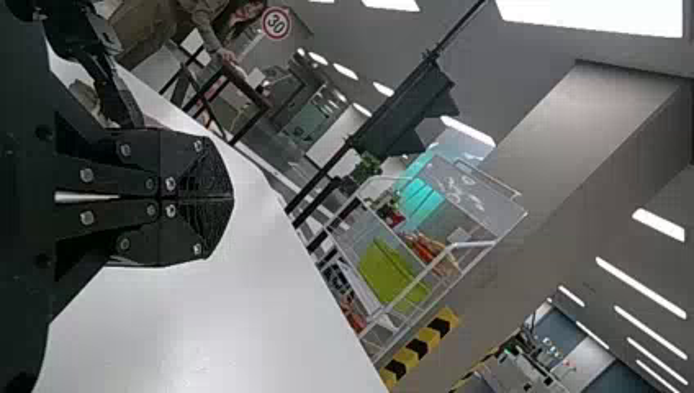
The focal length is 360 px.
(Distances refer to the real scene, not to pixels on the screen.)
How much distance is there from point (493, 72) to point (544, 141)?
65.06 inches

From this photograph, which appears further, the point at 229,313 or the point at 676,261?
the point at 676,261

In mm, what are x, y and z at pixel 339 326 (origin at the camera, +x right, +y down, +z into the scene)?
(-22, 225, 607)

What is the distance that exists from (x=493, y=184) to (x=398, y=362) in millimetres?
1263

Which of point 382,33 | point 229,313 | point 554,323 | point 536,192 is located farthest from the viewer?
point 554,323

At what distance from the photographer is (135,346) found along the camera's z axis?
0.270 m

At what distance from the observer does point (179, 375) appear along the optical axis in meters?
0.280

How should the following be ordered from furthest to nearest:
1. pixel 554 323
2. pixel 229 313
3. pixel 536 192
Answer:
pixel 554 323 > pixel 536 192 > pixel 229 313

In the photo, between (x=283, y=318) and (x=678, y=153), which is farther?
(x=678, y=153)

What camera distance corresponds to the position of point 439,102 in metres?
2.417

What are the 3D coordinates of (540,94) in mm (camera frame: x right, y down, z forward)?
(1779, -951, 3331)

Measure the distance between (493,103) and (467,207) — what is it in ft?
9.419

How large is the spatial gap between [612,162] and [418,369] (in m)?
1.745

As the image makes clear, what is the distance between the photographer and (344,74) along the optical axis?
337.95 inches

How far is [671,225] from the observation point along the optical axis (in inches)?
128.67

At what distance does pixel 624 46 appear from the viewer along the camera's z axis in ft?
7.157

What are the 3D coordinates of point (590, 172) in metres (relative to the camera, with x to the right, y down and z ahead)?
(1.393, -0.130, 2.066)

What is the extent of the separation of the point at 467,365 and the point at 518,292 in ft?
2.205

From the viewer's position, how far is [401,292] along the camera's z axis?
5.254 ft

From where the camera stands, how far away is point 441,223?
2.549 meters

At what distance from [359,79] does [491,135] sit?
3.996m

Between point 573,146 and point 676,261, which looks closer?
point 573,146

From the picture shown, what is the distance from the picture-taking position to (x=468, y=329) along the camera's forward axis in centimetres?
230.8
